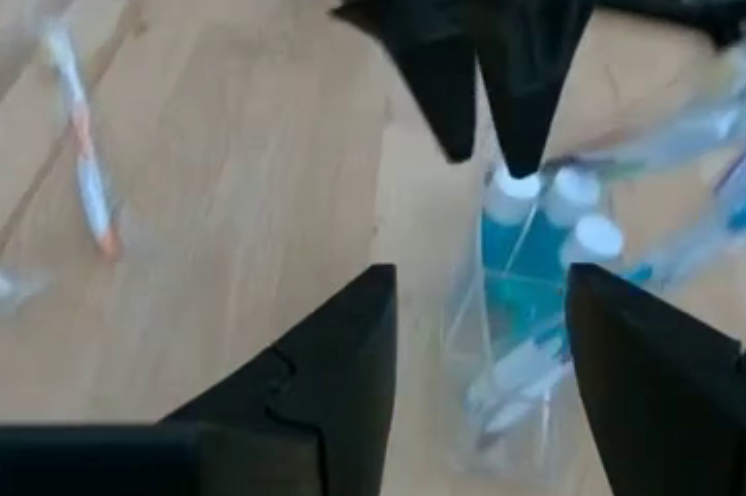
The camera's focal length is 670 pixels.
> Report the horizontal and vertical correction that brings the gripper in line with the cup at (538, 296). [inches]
1.8 right and 4.0 down
